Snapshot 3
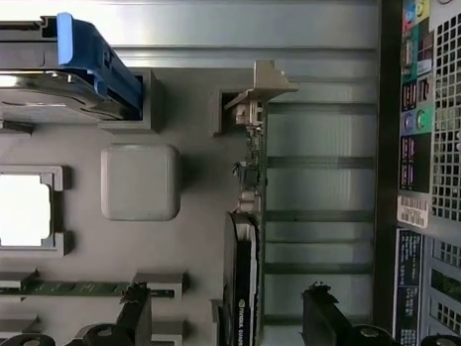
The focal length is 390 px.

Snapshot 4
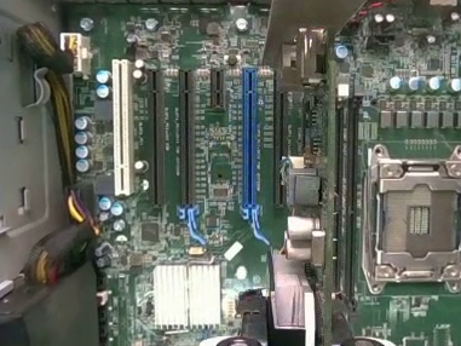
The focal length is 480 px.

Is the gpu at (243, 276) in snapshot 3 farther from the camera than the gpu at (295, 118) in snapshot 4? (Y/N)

N

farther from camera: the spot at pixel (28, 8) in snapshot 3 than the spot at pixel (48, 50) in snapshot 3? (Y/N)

Y

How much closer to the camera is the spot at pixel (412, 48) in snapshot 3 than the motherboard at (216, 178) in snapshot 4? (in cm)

6 centimetres

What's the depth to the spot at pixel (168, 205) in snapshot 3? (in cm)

14 centimetres

